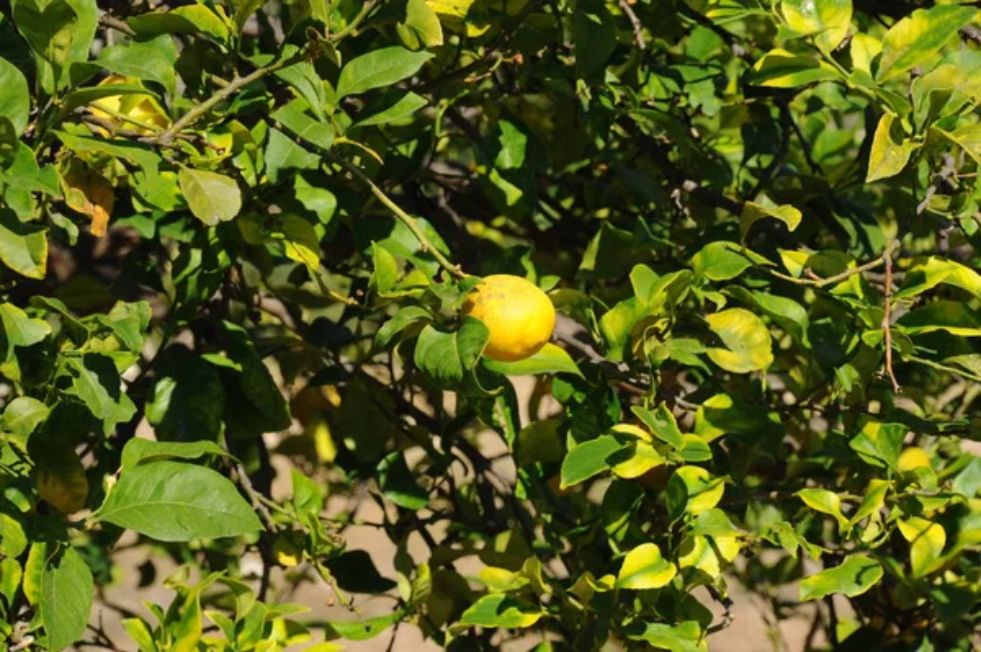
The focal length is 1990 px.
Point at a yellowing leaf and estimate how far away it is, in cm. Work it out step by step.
Location: (790, 71)
Opposite edges: (751, 71), (839, 74)
Span in the image = √((839 - 751)² + (74 - 71)²) = 88 px
Real span ≈ 6.8 cm
Distance from the camera = focal length × real span / span in the image = 1990 × 6.8 / 88 = 153.8 cm
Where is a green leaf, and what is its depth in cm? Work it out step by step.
Location: (177, 504)
Opposite edges: (107, 497), (254, 512)
Span in the image = √((254 - 107)² + (512 - 497)²) = 148 px
Real span ≈ 10.1 cm
Distance from the camera = focal length × real span / span in the image = 1990 × 10.1 / 148 = 135.8 cm
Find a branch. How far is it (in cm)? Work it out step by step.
Location: (223, 97)
Opposite edges: (149, 142), (306, 49)
Span in the image = √((306 - 149)² + (142 - 49)²) = 182 px
Real span ≈ 12.9 cm
Distance from the camera = focal length × real span / span in the image = 1990 × 12.9 / 182 = 141.0 cm
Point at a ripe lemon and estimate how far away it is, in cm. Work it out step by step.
Location: (512, 316)
Opposite edges: (483, 280), (538, 350)
Span in the image = √((538 - 483)² + (350 - 280)²) = 89 px
Real span ≈ 6.5 cm
Distance from the camera = focal length × real span / span in the image = 1990 × 6.5 / 89 = 145.3 cm
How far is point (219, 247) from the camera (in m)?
1.585
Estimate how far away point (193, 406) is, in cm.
164.1
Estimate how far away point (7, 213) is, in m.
1.340
